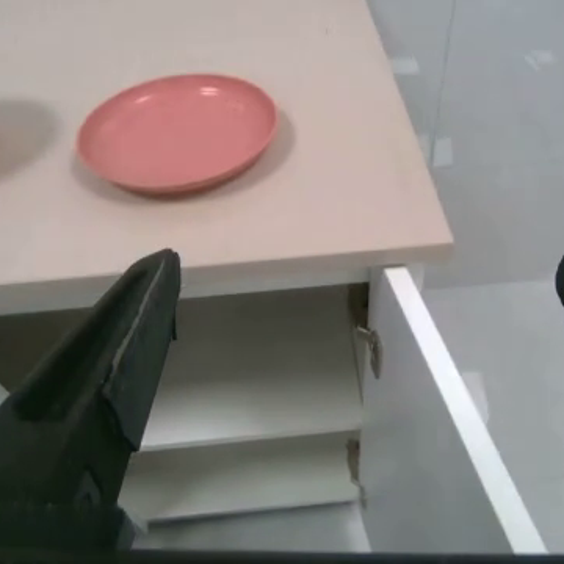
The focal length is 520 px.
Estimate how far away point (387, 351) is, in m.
0.451
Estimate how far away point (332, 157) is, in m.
0.448
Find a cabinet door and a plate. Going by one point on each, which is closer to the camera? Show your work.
Cabinet door: at (439, 409), depth ~ 34.5 cm
Plate: at (176, 129), depth ~ 47.5 cm
Compare the depths: 34.5 < 47.5
Answer: cabinet door
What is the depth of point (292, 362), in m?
0.745
